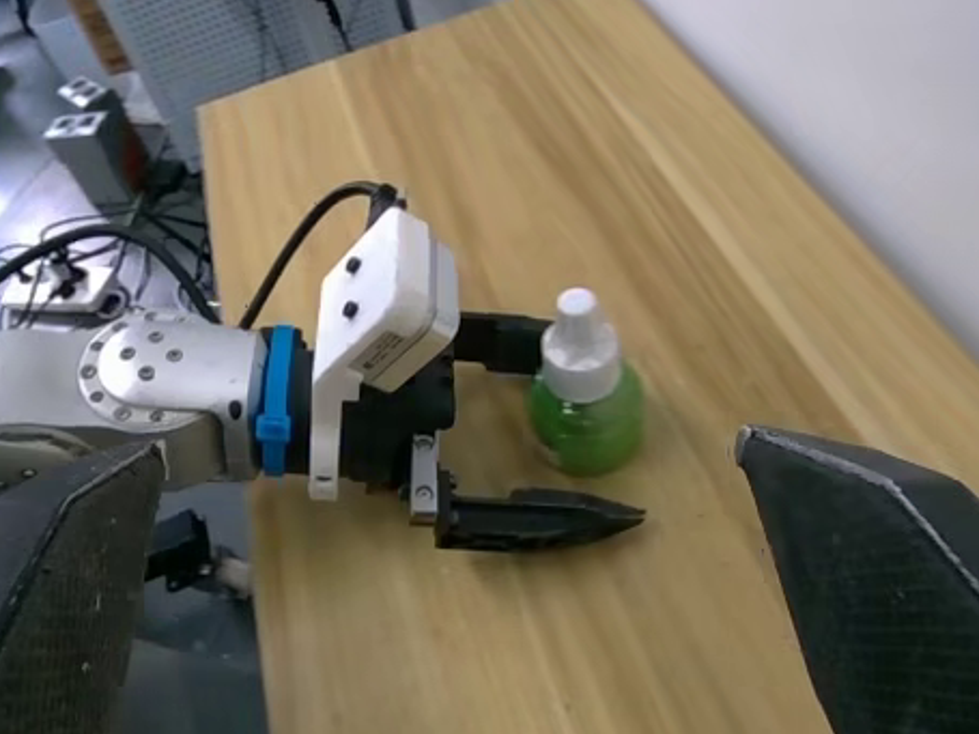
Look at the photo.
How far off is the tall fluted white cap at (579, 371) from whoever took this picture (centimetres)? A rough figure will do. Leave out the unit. 31
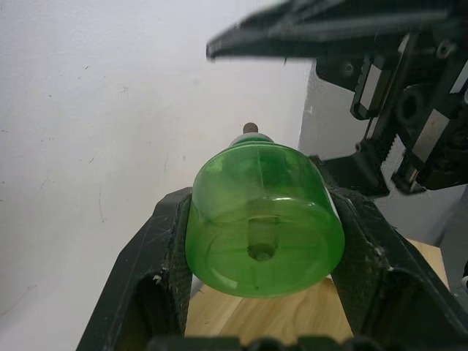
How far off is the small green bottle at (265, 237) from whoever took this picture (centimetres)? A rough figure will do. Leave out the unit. 7
